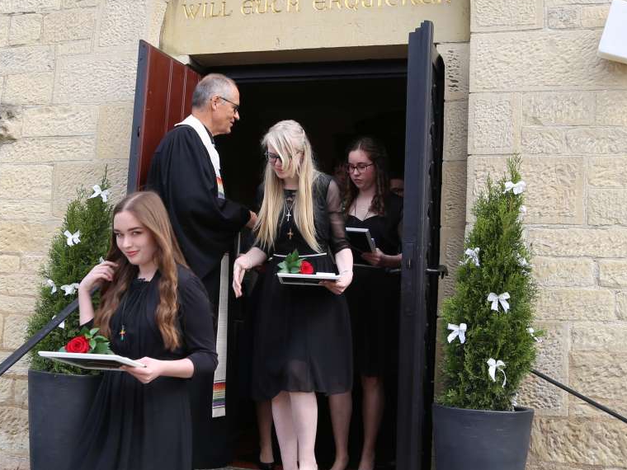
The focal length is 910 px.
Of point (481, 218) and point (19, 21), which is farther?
point (19, 21)

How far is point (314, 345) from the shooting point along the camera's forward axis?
405 cm

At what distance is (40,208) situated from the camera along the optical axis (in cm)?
510

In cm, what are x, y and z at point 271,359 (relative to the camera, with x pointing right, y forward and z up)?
(-19, 409, -56)

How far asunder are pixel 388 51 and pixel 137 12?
1.43m

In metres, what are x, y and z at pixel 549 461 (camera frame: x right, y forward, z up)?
(1.06, 4.16, -1.02)

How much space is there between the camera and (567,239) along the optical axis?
423cm

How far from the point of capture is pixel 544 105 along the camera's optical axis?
14.2ft

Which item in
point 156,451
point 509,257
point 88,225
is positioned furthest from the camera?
point 88,225

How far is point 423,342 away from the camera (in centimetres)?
404

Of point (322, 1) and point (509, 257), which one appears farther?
point (322, 1)

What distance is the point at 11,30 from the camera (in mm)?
5298

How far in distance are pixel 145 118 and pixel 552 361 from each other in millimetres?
2294

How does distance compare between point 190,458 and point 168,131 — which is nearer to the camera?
point 190,458

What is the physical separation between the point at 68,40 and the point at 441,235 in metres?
2.42

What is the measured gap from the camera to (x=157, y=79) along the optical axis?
15.4 ft

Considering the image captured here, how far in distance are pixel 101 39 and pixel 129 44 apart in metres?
0.19

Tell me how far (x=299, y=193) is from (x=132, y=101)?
1.42m

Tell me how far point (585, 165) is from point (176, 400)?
2290mm

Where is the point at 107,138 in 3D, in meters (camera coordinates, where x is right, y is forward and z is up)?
(-1.15, 5.00, 0.54)

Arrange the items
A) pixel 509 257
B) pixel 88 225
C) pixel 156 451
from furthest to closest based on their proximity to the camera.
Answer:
pixel 88 225
pixel 509 257
pixel 156 451

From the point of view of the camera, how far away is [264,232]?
4180mm

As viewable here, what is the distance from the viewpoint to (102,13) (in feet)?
16.8
